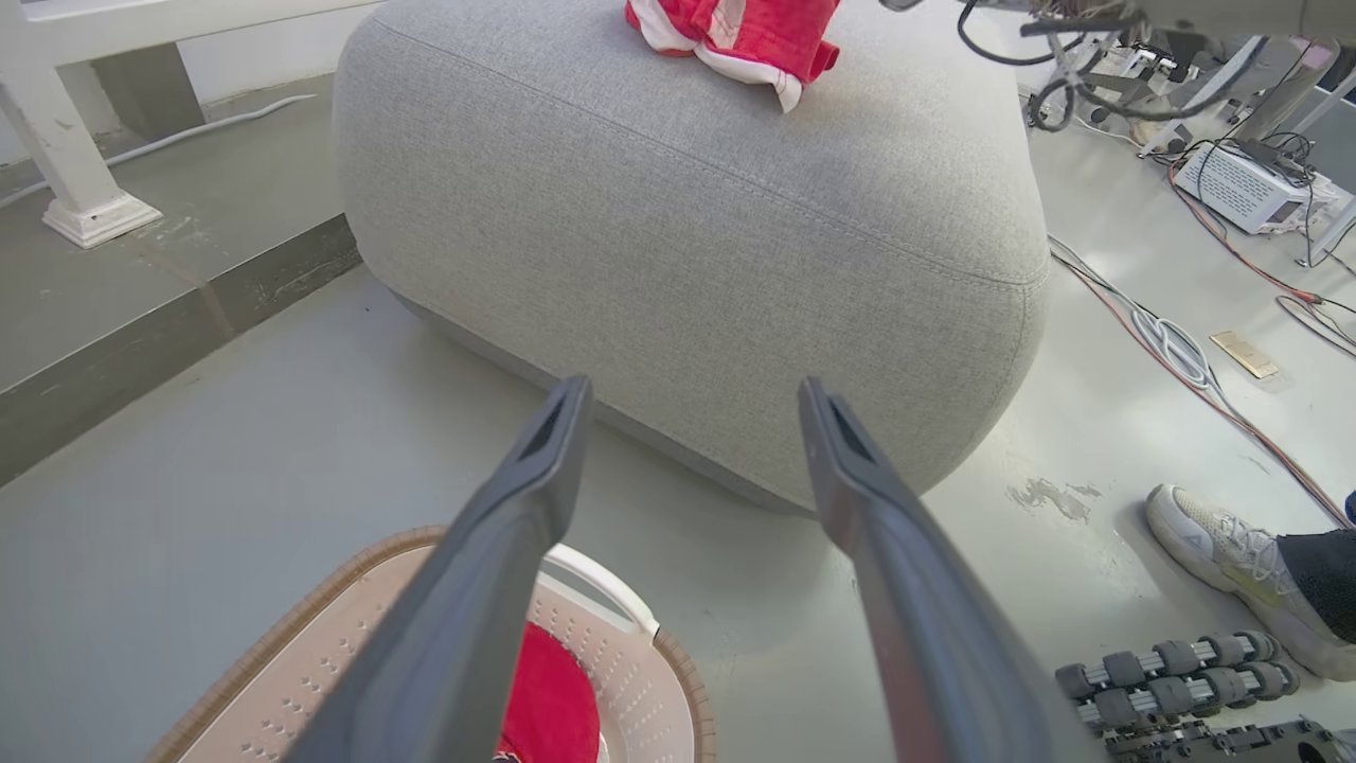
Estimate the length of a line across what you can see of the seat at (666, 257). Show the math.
True span: about 51.9 cm
Edge pixels: (362, 257), (1049, 257)
Span in the image = 1049 - 362 = 687 px
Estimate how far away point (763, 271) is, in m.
0.30
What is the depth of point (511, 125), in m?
0.32
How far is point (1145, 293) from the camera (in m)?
1.09
